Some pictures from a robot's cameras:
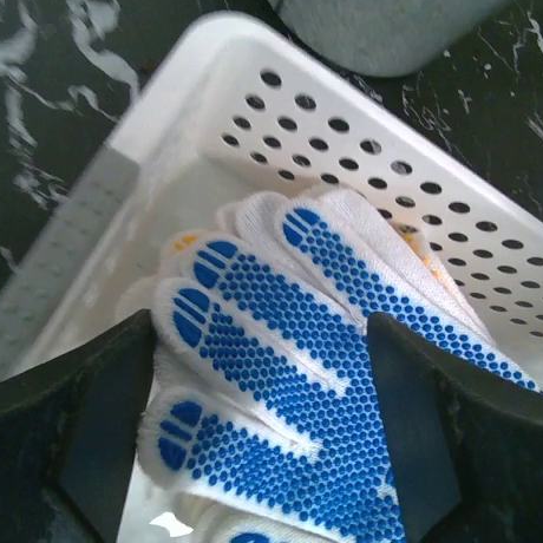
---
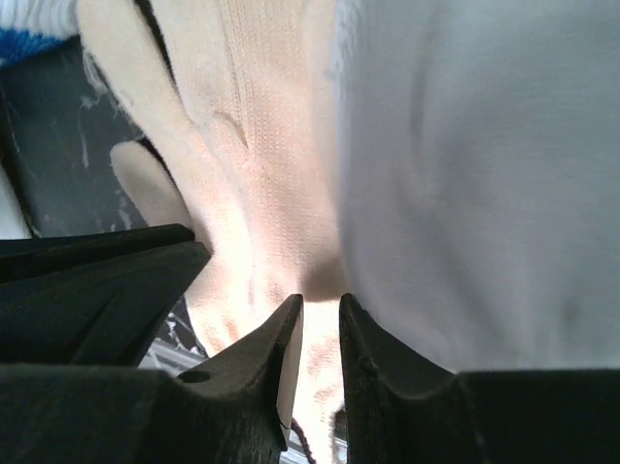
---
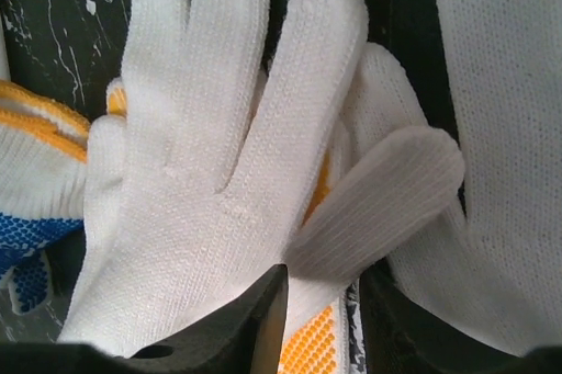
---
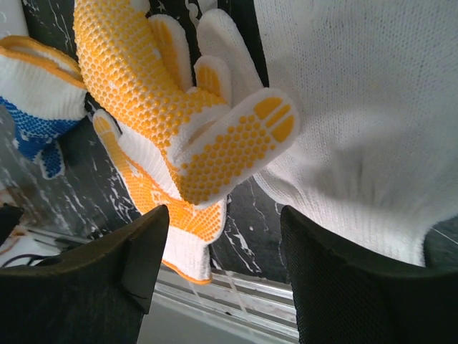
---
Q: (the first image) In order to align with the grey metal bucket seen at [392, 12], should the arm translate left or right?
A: right
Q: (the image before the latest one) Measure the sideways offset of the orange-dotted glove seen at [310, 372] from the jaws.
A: 0.6 cm left
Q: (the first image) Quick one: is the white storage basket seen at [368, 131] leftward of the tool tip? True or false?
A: false
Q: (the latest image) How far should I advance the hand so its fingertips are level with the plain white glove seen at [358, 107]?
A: 2.1 cm
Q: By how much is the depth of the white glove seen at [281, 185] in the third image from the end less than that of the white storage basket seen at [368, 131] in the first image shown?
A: 2.8 cm
